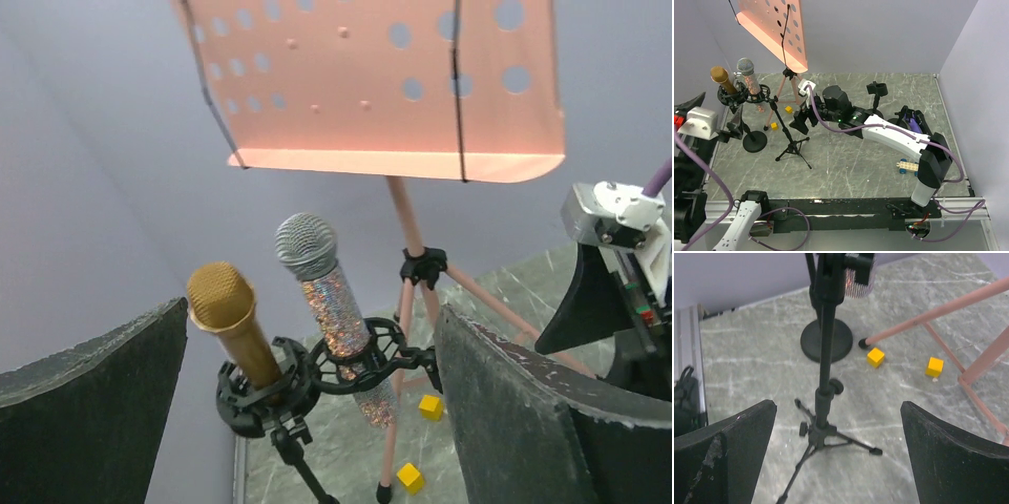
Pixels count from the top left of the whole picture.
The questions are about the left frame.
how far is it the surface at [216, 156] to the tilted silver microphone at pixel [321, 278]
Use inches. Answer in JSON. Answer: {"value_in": 17.7}
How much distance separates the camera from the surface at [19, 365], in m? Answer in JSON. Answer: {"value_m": 0.419}
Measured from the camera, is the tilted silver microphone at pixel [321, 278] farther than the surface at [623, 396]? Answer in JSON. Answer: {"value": true}
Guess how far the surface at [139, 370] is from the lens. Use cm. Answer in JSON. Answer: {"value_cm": 10.9}
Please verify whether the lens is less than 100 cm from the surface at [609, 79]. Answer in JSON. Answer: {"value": true}
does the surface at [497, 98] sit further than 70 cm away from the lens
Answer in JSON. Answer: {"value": false}
